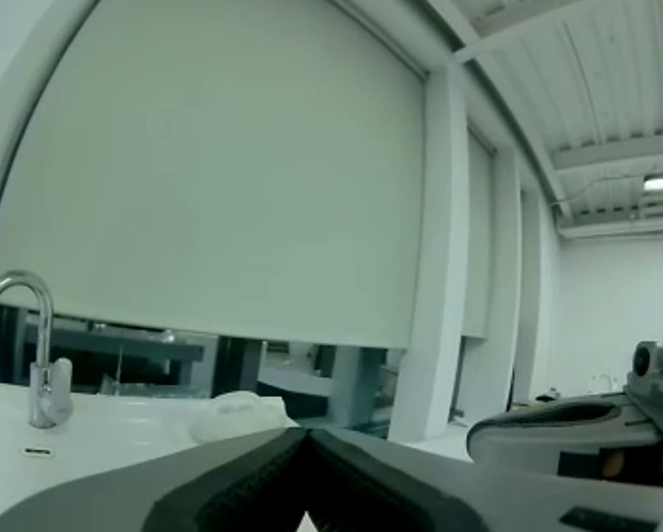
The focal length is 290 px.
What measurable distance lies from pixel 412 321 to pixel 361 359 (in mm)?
385

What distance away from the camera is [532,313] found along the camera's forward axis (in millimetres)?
2440

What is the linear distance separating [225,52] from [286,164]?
0.439 metres

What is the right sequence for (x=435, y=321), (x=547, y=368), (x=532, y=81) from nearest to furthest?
(x=435, y=321)
(x=532, y=81)
(x=547, y=368)

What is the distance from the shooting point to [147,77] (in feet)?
2.106

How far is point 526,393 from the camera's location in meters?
2.266

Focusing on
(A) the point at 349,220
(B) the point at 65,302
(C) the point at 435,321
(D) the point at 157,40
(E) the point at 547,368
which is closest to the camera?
(B) the point at 65,302

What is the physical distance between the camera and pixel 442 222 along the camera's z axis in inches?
54.47

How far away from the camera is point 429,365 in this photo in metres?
1.259

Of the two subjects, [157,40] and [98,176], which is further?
[157,40]

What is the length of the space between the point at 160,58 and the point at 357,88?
83.0cm

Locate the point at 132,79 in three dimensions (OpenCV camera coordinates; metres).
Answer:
(-0.535, -0.534, 0.615)

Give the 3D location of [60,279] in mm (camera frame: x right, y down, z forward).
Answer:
(-633, 20, 504)

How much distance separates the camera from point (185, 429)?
1.516ft

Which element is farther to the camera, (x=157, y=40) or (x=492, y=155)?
(x=492, y=155)

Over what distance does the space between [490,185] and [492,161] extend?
0.839 ft

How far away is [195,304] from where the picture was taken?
0.723 m

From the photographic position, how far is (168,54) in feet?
2.221

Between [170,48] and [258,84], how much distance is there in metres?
0.306

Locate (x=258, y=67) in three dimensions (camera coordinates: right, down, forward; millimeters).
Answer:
(-240, -696, 877)

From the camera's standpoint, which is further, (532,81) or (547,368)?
(547,368)

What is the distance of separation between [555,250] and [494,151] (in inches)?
66.95

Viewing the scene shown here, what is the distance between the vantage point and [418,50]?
1470mm
